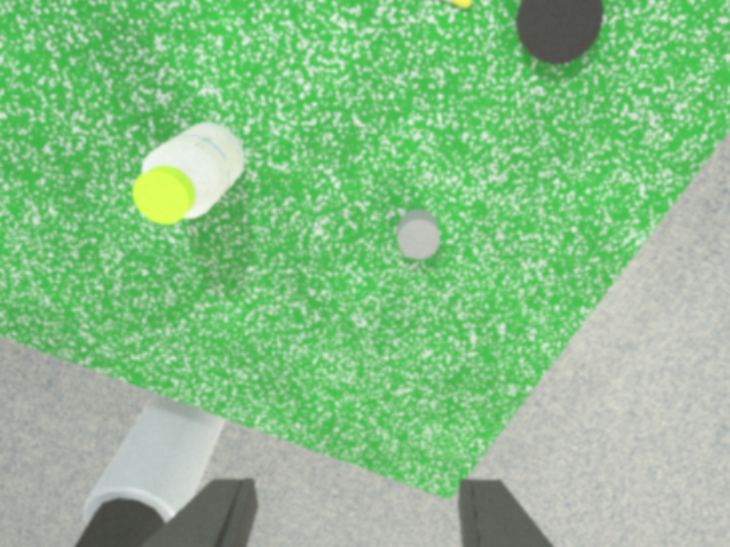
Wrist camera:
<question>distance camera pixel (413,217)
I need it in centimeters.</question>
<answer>40.8 centimeters</answer>
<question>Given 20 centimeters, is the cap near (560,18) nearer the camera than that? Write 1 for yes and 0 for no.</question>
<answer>0</answer>
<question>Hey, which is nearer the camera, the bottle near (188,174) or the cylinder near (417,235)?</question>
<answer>the bottle</answer>
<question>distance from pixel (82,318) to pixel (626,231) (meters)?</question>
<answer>0.434 meters</answer>
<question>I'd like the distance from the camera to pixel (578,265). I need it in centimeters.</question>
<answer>43.3 centimeters</answer>
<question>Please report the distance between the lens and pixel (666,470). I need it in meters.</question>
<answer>1.333 meters</answer>
